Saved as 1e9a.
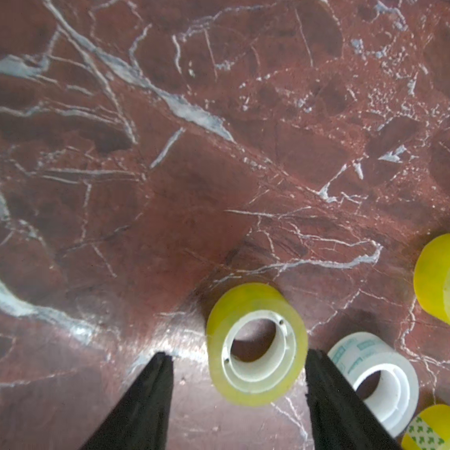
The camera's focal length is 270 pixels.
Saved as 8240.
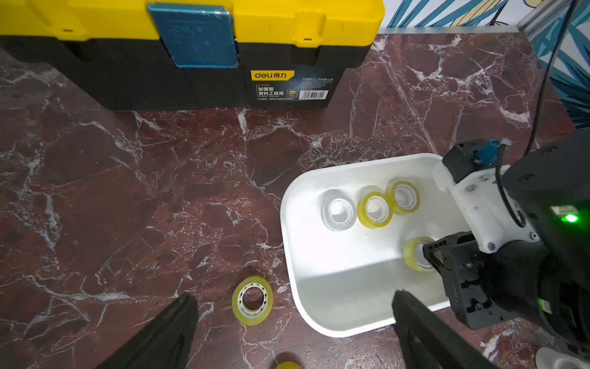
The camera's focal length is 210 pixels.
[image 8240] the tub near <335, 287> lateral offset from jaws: 5.4 centimeters to the right
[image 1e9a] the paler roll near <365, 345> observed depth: 14.1 centimeters
